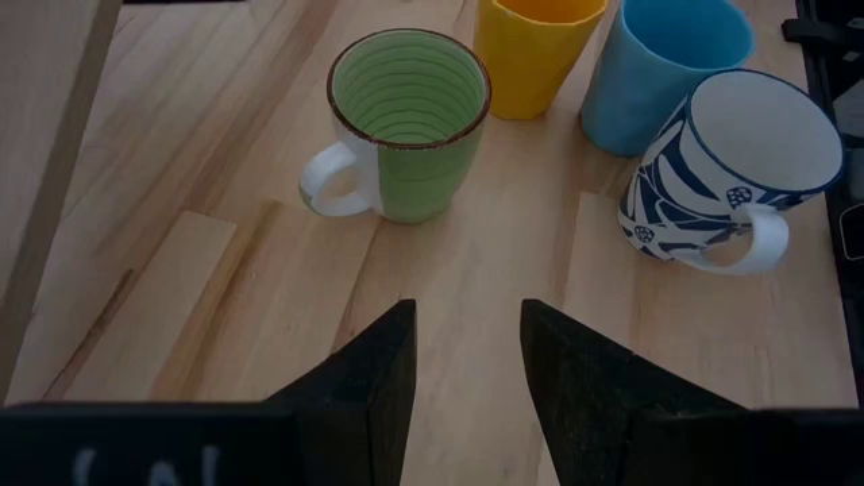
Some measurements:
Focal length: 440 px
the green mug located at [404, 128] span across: 8.0 cm.
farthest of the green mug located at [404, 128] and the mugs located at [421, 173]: The green mug.
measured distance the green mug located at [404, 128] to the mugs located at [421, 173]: 6.8 cm.
